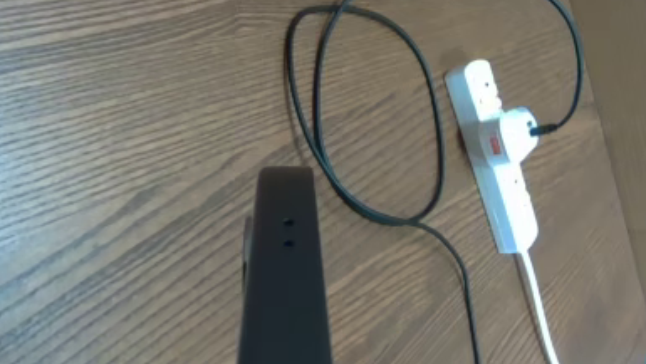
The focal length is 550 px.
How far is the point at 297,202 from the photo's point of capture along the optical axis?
112mm

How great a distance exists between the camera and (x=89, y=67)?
1.003 feet

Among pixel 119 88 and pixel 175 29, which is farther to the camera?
pixel 175 29

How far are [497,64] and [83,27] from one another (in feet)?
1.620

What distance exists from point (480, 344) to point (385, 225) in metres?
0.188

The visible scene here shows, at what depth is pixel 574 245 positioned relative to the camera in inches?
29.75

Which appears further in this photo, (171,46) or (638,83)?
(638,83)

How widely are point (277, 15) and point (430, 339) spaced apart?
1.022 ft

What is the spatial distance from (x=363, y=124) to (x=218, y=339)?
0.728 feet

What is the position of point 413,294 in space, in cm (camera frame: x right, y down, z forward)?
(8.0, 10.1, 49.0)

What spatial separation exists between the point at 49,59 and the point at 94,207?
0.275 feet

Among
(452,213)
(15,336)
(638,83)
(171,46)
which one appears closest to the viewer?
(15,336)

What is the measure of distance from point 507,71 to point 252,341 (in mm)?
663

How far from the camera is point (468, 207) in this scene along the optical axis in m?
0.574

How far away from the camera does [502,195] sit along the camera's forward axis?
0.579 metres

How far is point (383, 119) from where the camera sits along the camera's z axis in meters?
0.491

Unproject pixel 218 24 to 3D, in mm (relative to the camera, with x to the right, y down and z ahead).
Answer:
(-72, -108, 376)

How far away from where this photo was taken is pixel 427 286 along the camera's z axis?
50.6 centimetres

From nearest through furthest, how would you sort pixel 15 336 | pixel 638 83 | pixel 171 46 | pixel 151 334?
pixel 15 336 < pixel 151 334 < pixel 171 46 < pixel 638 83

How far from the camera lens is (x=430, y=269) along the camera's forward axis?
51.1 cm

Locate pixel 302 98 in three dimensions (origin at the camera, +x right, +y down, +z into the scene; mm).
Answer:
(-16, -64, 425)

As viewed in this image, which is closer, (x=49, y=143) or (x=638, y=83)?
(x=49, y=143)

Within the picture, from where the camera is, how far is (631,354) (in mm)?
866
